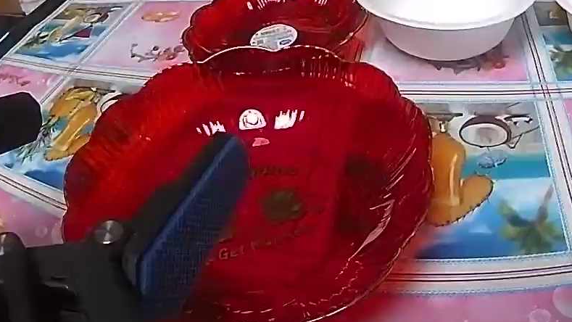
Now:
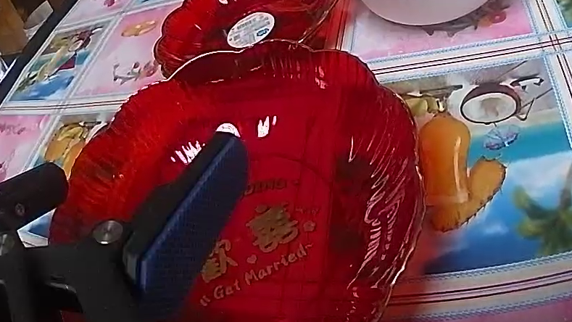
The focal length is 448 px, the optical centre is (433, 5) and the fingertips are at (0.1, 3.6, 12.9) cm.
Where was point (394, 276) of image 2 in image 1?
[393, 255]
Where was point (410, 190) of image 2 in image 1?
[419, 185]
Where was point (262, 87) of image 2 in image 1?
[288, 86]
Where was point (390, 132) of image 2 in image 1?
[408, 135]
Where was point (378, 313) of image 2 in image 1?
[372, 285]
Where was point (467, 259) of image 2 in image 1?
[454, 251]
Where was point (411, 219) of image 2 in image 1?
[417, 209]
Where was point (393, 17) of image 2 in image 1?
[407, 49]
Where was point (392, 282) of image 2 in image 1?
[390, 260]
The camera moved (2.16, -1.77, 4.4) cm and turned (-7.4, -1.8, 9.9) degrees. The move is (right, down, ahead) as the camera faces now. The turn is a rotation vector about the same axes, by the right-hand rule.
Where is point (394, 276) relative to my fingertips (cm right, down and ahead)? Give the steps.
Match in image 1: (393, 255)
Lens distortion: too large to triangulate
Depth ≈ 13.0 cm
Right of the camera ≈ -1.3 cm
Down from the camera ≈ 9.1 cm
Offset = (right, down, depth) − fingertips = (-1.3, 9.1, 13.0) − (0.1, 3.6, 12.9) = (-1.4, 5.5, 0.1) cm
Between the fingers? no
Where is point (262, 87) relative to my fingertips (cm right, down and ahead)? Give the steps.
Match in image 1: (288, 86)
Lens distortion: too large to triangulate
Depth ≈ 26.4 cm
Right of the camera ≈ -10.8 cm
Down from the camera ≈ 5.1 cm
Offset = (right, down, depth) − fingertips = (-10.8, 5.1, 26.4) − (0.1, 3.6, 12.9) = (-10.9, 1.5, 13.5) cm
Between the fingers? no
